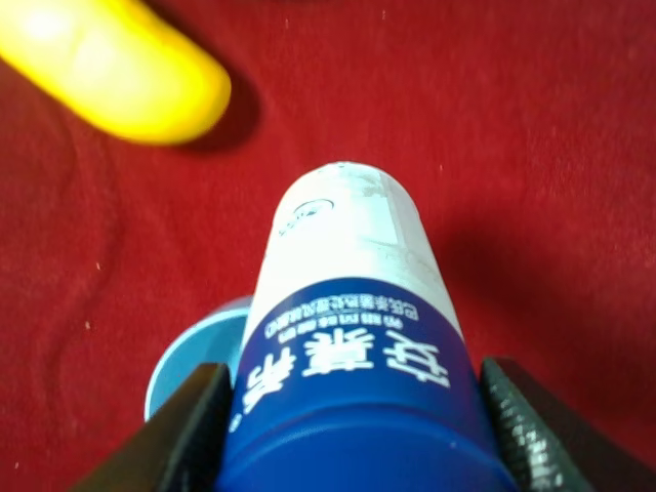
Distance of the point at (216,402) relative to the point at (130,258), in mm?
approximately 261 mm
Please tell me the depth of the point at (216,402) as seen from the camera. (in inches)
approximately 3.9 in
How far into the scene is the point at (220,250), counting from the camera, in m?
approximately 0.339 m
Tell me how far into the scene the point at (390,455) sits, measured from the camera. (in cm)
approximately 7.4 cm
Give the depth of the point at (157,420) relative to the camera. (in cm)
approximately 8.6 cm
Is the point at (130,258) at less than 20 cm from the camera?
no
